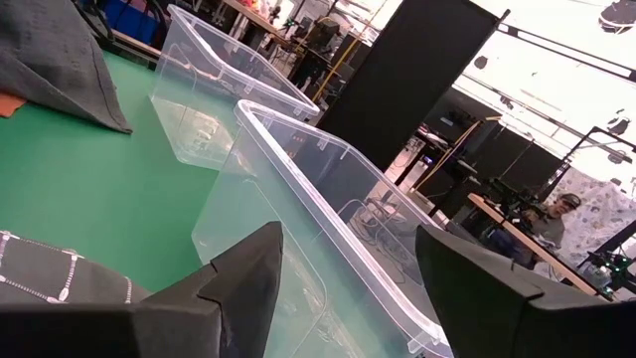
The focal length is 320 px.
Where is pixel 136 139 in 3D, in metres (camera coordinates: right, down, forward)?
(-0.257, -0.056, 0.446)

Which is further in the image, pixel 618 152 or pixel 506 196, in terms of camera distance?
pixel 618 152

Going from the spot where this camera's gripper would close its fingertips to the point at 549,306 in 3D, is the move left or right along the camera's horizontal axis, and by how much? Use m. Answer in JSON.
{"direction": "right", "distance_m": 0.030}

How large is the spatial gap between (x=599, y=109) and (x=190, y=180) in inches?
175.92

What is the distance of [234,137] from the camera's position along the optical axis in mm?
470

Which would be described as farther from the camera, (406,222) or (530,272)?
(406,222)

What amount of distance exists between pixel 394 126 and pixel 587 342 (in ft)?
6.741

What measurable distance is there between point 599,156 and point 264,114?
4332mm

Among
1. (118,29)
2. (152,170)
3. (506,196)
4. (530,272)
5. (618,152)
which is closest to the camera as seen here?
(530,272)

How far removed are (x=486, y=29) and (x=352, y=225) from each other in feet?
5.791

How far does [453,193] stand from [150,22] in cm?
264.5

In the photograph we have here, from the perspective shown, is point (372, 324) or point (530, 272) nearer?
point (530, 272)

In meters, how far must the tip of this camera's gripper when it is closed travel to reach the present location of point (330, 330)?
0.126

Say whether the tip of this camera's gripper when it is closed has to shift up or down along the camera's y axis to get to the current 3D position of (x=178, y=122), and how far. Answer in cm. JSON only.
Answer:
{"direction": "up", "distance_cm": 10.0}

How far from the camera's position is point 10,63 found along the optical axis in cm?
34.9

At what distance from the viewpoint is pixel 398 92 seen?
1955mm

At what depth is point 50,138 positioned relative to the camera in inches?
13.67

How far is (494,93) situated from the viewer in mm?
3874

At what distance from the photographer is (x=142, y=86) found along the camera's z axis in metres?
0.601

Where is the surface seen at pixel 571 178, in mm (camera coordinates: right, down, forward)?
(2590, -12, 3300)

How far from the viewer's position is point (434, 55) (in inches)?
71.83

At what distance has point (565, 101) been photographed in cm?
358.4

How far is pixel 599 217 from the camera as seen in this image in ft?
10.286

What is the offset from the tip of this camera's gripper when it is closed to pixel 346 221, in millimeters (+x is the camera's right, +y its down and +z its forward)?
(21, 34, 302)

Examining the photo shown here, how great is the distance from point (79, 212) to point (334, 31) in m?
5.165

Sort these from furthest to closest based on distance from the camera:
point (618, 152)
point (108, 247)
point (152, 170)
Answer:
1. point (618, 152)
2. point (152, 170)
3. point (108, 247)

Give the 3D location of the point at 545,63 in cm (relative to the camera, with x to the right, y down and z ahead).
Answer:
(251.8, -131.2, 359.2)
